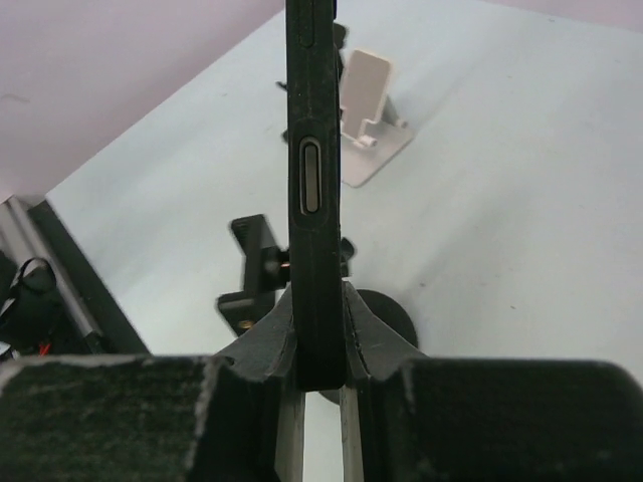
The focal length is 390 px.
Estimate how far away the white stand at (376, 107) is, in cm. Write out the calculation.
True size ≈ 13.1 cm
Endpoints: (375, 56), (378, 170)
Size in the image = √((378 - 375)² + (170 - 56)²) = 114 px
Distance from the camera = focal length · true size / size in the image = 390 · 13.1 / 114 = 44.8 cm
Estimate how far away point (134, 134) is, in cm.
66.6
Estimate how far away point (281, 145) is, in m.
0.56
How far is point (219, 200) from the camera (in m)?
0.53
